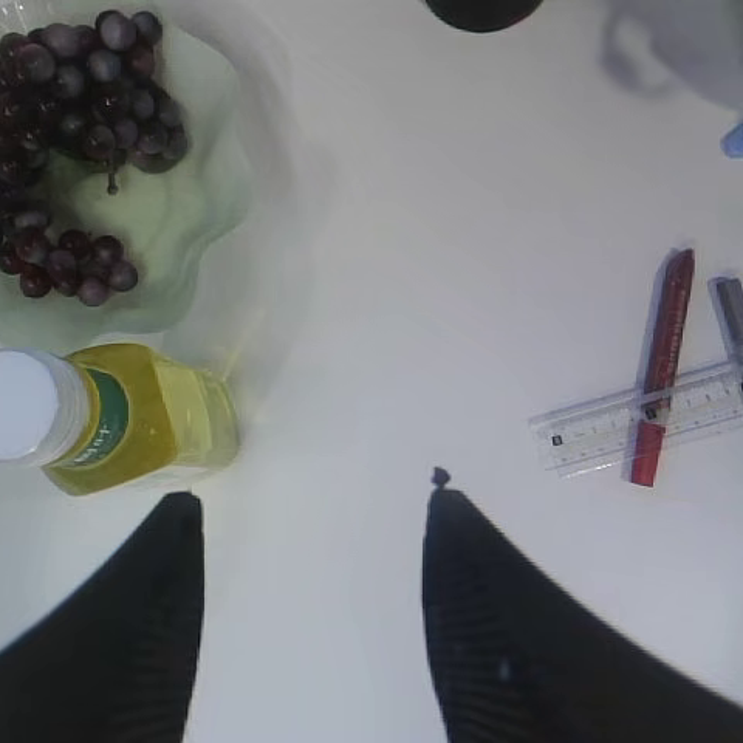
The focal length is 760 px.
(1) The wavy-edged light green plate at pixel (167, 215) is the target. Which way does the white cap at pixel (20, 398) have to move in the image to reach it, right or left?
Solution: Right
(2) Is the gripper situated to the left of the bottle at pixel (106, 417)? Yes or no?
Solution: No
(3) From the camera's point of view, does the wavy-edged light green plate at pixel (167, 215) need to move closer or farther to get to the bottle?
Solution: Closer
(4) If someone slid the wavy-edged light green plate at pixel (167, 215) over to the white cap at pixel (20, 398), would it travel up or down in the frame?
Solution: Down
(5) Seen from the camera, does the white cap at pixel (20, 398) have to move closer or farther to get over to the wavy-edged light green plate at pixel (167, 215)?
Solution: Farther
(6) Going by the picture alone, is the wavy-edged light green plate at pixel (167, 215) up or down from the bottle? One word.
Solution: Up
